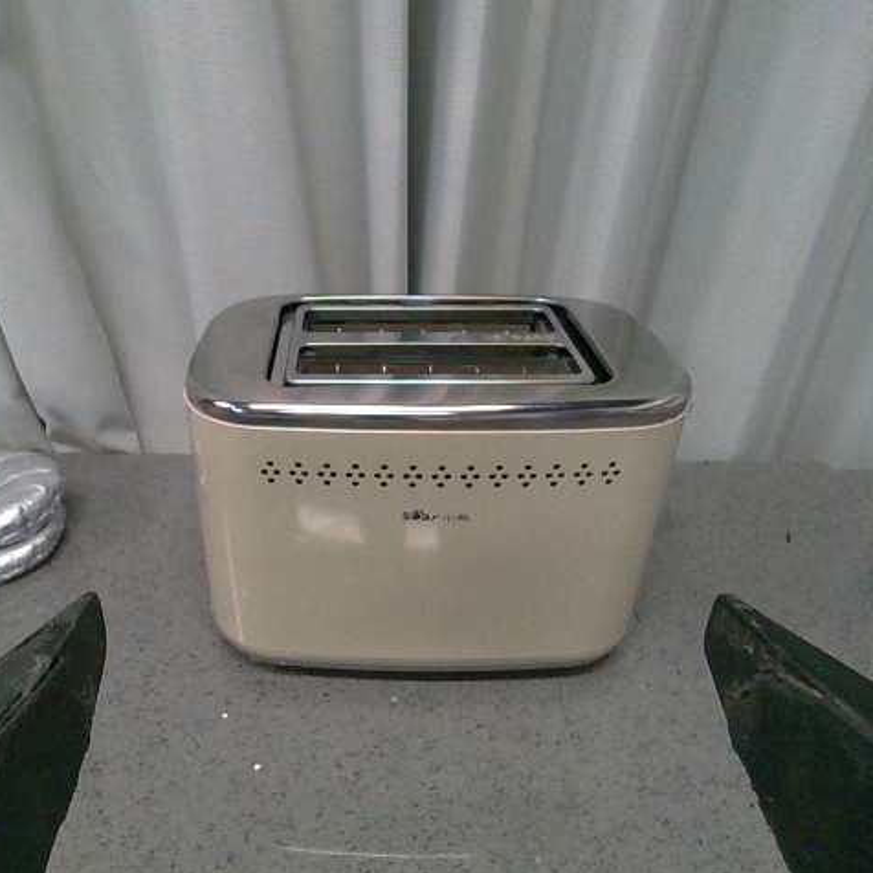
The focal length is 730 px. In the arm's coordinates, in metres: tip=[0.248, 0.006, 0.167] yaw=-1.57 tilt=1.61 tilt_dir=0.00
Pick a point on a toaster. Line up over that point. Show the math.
Toaster: at (437, 488)
Where the gripper would land: below the picture
Gap right in the picture ≈ 0.037 m
Gap up in the picture ≈ 0.217 m
Picture right, in the arm's axes = (cos(yaw), sin(yaw)) = (cos(-1.57), sin(-1.57)) = (0.001, -1.000)
Picture up, in the arm's axes = (-sin(yaw), cos(yaw)) = (1.000, 0.001)
Move = gap right * picture right + gap up * picture up = 0.037 * (0.001, -1.000) + 0.217 * (1.000, 0.001) = (0.217, -0.037) m
Target = tip + move = (0.248, 0.006) + (0.217, -0.037) = (0.465, -0.031) m
Distance to move = sqrt(0.217^2 + (-0.037)^2) = 0.220 m
Lined up before the move (within 0.02 m)? 0.220 >= 0.02, so no
